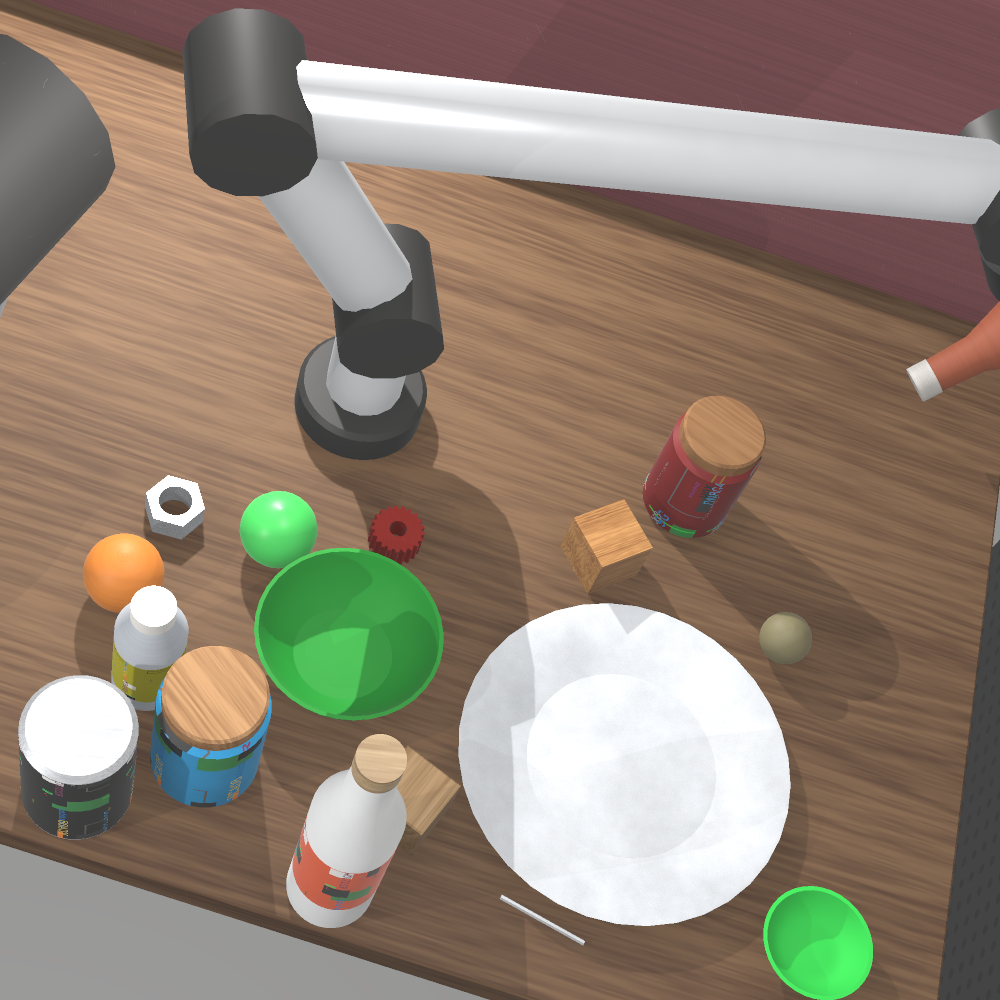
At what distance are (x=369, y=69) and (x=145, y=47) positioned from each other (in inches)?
20.55

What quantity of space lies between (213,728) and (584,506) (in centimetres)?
39.8

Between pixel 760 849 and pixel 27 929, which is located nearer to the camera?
pixel 760 849

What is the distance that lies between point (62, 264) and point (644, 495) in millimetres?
497

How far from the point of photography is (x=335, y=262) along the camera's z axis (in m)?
1.214

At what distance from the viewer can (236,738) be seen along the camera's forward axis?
115.4cm

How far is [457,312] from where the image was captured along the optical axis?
4.918 feet

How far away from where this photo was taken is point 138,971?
6.439 ft

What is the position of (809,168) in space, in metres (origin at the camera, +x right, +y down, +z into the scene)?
(0.203, -0.217, 1.189)

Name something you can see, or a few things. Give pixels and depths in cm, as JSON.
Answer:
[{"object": "nut", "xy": [178, 493], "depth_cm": 134.9}, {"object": "can", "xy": [77, 756], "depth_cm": 112.9}]

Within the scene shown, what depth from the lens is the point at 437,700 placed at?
132.1cm

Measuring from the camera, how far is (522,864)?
1.255m

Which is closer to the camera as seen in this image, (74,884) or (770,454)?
(770,454)

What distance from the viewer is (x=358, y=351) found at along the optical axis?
50.72 inches

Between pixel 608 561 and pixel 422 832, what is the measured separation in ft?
0.855

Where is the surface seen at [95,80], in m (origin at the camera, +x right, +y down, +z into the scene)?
(-0.344, -0.356, 1.541)

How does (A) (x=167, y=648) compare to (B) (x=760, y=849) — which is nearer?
(A) (x=167, y=648)

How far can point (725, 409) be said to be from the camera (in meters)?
1.368
